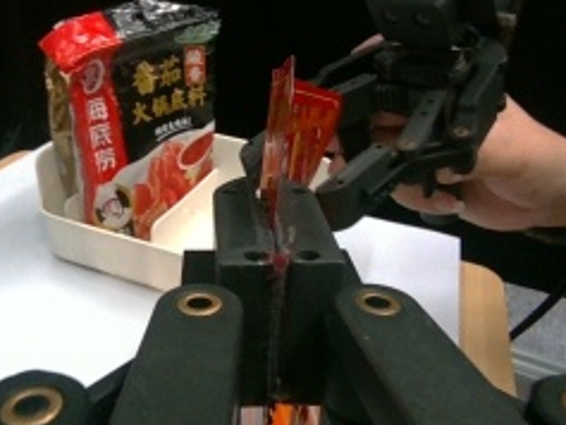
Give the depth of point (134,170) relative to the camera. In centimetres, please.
~41.1 centimetres

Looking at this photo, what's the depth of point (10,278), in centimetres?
~40.4 centimetres

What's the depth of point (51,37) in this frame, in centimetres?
~33.7 centimetres

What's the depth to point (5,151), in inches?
~57.6 inches

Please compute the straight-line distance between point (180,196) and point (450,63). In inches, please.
~10.2 inches

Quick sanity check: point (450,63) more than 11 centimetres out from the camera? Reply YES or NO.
YES

